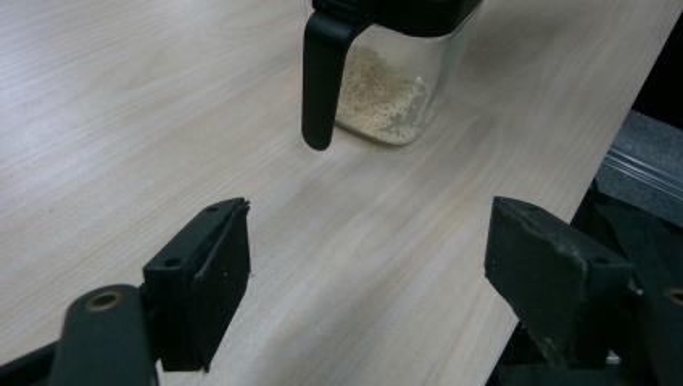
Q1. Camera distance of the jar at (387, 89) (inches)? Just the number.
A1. 6.6

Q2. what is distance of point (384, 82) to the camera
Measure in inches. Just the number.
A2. 6.6

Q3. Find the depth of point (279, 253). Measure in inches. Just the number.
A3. 6.0

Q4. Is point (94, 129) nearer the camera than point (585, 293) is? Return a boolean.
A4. false

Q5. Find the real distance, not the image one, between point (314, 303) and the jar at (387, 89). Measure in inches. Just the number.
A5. 4.1

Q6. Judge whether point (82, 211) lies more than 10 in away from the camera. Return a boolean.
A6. false

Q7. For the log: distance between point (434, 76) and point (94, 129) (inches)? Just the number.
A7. 7.1

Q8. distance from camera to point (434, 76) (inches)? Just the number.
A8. 6.4

